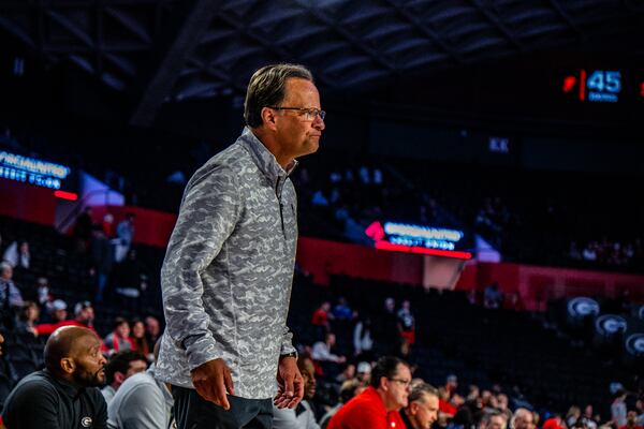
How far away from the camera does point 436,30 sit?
28.9 m

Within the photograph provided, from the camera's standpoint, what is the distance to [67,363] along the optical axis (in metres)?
4.52

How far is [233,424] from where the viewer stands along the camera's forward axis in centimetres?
263

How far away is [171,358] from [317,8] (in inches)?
932

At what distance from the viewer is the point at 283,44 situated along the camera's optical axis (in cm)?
2698

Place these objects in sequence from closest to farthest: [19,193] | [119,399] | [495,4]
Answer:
[119,399] < [19,193] < [495,4]

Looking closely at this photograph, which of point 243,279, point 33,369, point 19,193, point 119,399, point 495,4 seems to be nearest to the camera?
point 243,279

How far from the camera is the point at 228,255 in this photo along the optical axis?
2.71 metres

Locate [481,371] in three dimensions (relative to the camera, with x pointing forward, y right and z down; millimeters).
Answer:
(20562, 3291, 3247)

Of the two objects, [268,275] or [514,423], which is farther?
[514,423]

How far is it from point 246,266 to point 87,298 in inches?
510

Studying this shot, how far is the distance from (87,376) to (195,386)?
216 centimetres

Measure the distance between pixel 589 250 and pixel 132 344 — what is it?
2033 cm

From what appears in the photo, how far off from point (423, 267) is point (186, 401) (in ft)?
87.4

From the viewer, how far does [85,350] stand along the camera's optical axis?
4.52 meters

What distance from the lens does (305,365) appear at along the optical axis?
688 cm

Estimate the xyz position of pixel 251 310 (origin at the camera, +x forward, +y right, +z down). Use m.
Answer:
(2.71, -0.19, 0.26)

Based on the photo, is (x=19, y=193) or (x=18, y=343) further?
(x=19, y=193)

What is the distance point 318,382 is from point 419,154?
18.7m

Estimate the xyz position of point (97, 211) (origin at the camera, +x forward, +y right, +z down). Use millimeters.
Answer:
(22453, -5070, -60)

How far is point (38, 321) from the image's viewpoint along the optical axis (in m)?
11.8

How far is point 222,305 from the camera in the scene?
2.68m

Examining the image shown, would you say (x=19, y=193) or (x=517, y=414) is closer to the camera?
(x=517, y=414)
